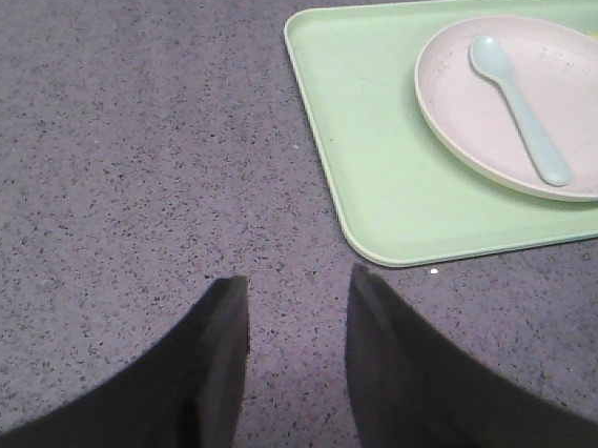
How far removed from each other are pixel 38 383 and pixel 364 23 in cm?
38.9

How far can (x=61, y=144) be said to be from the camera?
1.219 feet

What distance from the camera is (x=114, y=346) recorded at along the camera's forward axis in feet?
0.970

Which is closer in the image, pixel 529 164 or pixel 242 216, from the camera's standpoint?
pixel 242 216

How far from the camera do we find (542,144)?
1.276 ft

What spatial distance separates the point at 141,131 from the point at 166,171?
0.044 metres

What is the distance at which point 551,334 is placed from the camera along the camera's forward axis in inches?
12.59

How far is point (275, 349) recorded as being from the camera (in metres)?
0.302

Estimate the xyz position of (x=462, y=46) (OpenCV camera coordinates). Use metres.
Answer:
(0.145, -0.157, 0.449)

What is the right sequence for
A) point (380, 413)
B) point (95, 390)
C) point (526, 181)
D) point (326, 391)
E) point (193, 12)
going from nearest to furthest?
point (95, 390), point (380, 413), point (326, 391), point (526, 181), point (193, 12)

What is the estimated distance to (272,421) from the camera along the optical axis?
0.281 meters

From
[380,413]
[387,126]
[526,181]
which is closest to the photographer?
[380,413]

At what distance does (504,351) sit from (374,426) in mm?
244

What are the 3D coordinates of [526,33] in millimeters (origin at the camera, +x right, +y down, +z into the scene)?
(203, -171, 455)

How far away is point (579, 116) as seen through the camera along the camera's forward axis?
422 millimetres

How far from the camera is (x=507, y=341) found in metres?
0.315

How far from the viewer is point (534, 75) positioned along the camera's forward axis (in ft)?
1.462

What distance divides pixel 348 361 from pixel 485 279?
9.58 inches

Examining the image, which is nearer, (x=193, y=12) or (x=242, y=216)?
(x=242, y=216)

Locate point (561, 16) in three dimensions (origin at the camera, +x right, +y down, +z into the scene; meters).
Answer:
(0.260, -0.206, 0.503)

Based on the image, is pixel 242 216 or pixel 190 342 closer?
pixel 190 342

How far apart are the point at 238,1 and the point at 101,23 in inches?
5.00

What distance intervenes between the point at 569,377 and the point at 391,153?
18.5 cm
